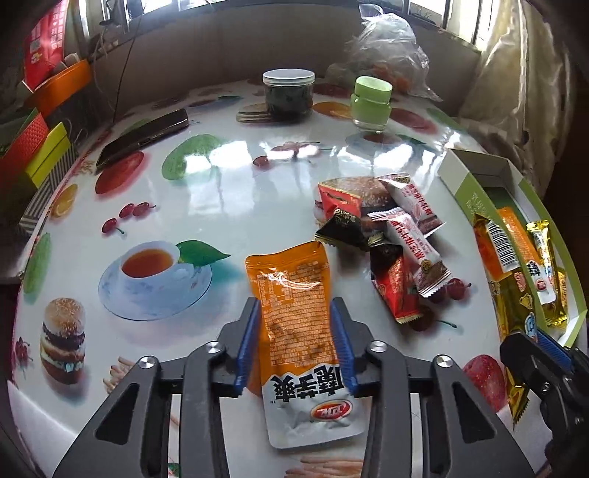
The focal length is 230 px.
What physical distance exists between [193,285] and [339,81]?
1.482ft

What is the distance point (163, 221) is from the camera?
173 mm

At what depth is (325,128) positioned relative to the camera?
9.96 inches

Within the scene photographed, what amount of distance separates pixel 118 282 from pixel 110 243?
0.05 metres

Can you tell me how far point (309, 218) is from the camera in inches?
6.80

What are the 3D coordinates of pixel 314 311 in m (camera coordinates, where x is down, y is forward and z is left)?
(0.037, 0.125, -0.012)

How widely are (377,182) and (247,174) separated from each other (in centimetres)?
12.2

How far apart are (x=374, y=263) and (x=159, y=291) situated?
0.15 meters

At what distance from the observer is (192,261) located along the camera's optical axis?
5.98 inches

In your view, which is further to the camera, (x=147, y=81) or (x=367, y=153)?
(x=147, y=81)

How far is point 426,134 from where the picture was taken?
265 millimetres

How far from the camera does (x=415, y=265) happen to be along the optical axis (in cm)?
13.1

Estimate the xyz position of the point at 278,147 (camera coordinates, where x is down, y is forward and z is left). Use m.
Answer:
(-0.107, 0.227, 0.015)

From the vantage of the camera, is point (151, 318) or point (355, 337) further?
point (151, 318)

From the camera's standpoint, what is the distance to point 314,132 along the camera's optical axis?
247 millimetres

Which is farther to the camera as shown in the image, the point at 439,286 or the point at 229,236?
the point at 229,236

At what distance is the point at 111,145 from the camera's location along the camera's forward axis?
0.827 feet

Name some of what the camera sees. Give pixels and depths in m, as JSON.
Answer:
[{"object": "worktop", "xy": [221, 176], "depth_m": 0.202}]
